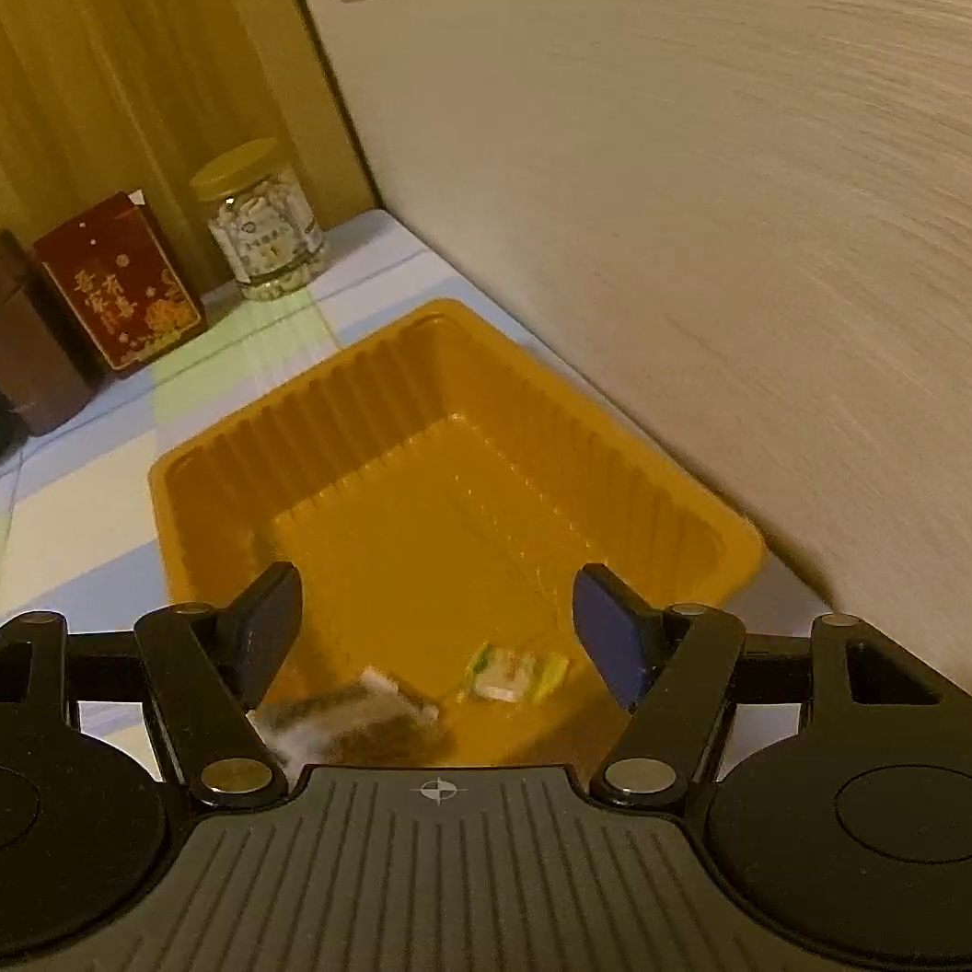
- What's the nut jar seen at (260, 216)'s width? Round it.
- Around 10 cm.
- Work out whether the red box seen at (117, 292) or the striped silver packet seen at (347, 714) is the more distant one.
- The red box.
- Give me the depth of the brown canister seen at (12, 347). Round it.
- Around 58 cm.
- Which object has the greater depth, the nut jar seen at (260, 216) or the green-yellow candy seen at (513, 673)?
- The nut jar.
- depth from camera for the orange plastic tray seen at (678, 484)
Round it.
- Around 26 cm.
